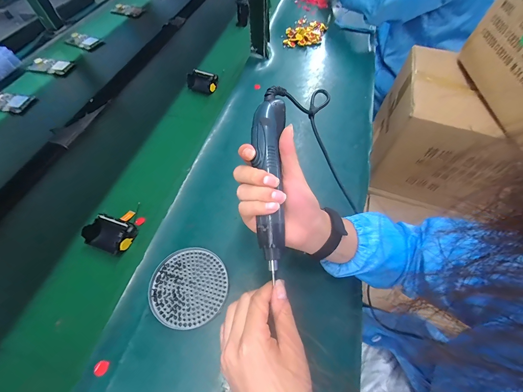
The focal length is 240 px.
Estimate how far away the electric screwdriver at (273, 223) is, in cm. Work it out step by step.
Opposite edges: (275, 86), (273, 281)
Physical size across the view ≈ 23.5 cm
Size in the image = √((275 − 273)² + (281 − 86)²) = 195 px
Distance from the camera = focal length × physical size ÷ size in the image = 240 × 23.5 ÷ 195 = 28.9 cm
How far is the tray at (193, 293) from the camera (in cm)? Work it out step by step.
Opposite edges: (188, 247), (188, 329)
Physical size across the view ≈ 12.6 cm
Size in the image = 329 − 247 = 82 px
Distance from the camera = focal length × physical size ÷ size in the image = 240 × 12.6 ÷ 82 = 36.9 cm
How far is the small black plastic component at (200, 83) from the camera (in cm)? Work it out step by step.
Opposite edges: (187, 78), (217, 85)
Physical size across the view ≈ 8.3 cm
Size in the image = √((217 − 187)² + (85 − 78)²) = 31 px
Distance from the camera = focal length × physical size ÷ size in the image = 240 × 8.3 ÷ 31 = 64.3 cm
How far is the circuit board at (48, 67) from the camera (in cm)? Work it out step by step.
Opposite edges: (27, 69), (74, 64)
Physical size across the view ≈ 13.4 cm
Size in the image = √((74 − 27)² + (69 − 64)²) = 47 px
Distance from the camera = focal length × physical size ÷ size in the image = 240 × 13.4 ÷ 47 = 68.4 cm
